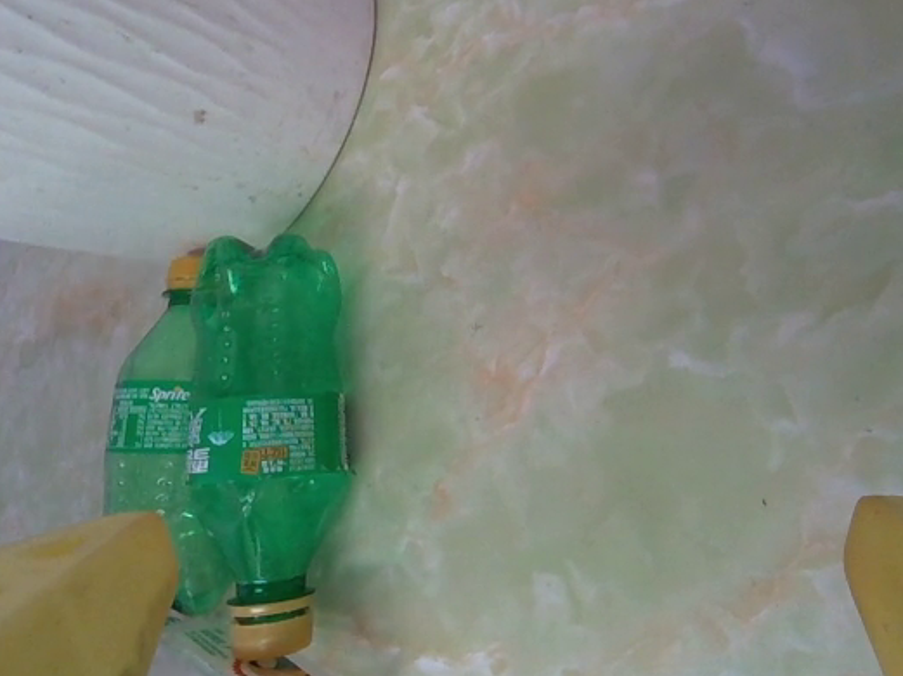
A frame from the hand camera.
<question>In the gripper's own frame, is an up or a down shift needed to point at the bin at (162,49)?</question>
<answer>The gripper should go up.</answer>
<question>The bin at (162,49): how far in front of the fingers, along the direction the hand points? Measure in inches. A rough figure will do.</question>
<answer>Approx. 8 inches.</answer>
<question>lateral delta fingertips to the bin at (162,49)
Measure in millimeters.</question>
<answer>Approximately 130 millimeters left.</answer>
